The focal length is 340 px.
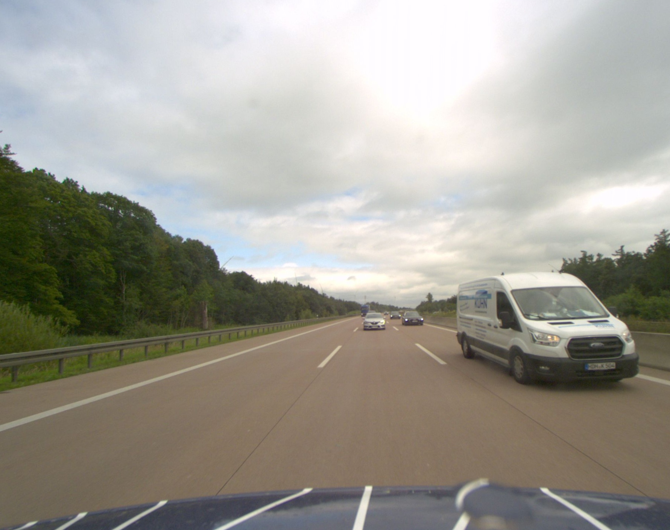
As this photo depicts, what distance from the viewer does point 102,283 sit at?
5572 cm

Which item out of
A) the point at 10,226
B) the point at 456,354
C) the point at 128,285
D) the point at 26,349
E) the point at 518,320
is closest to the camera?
the point at 518,320

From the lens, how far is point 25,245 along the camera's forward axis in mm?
30369

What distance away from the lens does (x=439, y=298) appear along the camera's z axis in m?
14.0

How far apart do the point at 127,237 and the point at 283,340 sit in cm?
5765

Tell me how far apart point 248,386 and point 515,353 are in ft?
23.5

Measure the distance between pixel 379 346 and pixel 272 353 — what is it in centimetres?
487

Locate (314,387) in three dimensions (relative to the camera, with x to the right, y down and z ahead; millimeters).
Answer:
(-428, 2753, 7477)

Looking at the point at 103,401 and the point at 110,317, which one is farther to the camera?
the point at 110,317

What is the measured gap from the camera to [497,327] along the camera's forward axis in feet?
30.6

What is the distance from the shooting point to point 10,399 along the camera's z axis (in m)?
7.92

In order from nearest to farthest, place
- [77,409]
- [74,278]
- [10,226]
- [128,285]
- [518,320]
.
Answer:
[77,409] → [518,320] → [10,226] → [74,278] → [128,285]

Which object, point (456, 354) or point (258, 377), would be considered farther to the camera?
point (456, 354)

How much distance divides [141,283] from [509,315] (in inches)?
2828

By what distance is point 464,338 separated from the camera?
10.2 metres

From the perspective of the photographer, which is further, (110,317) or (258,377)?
(110,317)

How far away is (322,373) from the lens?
9.17 meters

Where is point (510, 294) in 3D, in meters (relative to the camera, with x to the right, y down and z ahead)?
(5.92, 0.98, 10.86)

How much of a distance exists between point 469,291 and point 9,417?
38.1ft

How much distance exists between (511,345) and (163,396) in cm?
876

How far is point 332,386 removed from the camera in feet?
24.4

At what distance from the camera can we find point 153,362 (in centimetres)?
1325

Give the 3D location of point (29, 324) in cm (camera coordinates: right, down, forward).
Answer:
(-1470, 305, 1813)
